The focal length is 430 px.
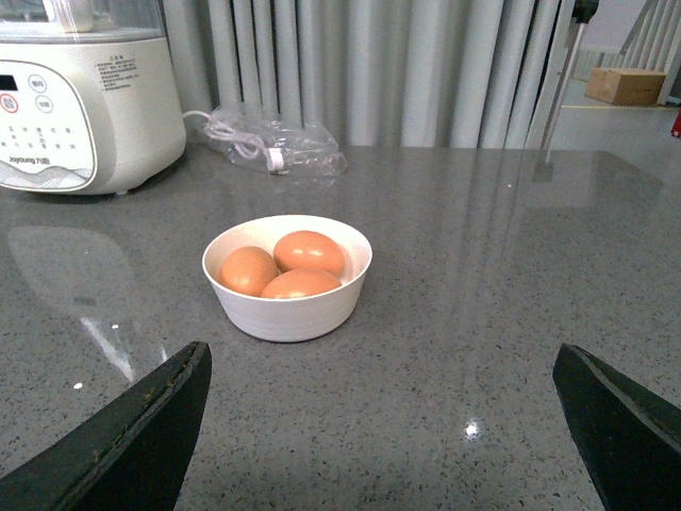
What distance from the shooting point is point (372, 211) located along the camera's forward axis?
483 millimetres

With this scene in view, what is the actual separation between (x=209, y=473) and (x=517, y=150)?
0.65 metres

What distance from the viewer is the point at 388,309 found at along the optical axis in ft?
1.06

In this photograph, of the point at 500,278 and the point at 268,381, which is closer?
the point at 268,381

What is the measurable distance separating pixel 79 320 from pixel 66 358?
4.1 cm

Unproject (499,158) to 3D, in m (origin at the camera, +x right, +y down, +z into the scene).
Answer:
(0.242, -0.157, 0.646)

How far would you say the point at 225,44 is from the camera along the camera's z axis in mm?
630

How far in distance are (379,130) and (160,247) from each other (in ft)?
1.46

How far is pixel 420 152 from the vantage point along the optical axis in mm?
674

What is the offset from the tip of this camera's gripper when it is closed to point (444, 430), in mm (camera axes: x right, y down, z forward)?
(48, 70, 129)

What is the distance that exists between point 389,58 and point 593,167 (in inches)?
13.63

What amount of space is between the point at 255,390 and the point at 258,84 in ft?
1.80

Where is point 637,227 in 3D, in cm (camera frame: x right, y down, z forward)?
(31.8, -3.6, 45.0)

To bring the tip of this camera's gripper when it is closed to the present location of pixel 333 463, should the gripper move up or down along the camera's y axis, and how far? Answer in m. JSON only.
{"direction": "down", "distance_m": 0.080}

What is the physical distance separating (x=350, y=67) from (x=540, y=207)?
1.193 ft

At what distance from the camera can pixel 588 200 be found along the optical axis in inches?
20.21

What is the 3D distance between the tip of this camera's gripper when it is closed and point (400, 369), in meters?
0.18

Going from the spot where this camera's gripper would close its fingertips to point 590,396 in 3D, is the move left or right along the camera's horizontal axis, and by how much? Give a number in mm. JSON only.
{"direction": "right", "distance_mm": 44}

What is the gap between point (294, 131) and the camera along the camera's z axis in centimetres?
60.2

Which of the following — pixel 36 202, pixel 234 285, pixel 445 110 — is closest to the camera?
pixel 234 285

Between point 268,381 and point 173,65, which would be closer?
point 268,381

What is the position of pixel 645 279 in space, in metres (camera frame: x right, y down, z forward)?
(0.262, 0.016, 0.361)

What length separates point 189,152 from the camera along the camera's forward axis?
2.146 feet

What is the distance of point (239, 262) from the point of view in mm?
298

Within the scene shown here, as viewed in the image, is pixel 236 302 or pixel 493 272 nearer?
pixel 236 302

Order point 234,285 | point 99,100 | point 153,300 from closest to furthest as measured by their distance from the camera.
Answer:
point 234,285
point 153,300
point 99,100

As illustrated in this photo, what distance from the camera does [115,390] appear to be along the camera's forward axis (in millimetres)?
251
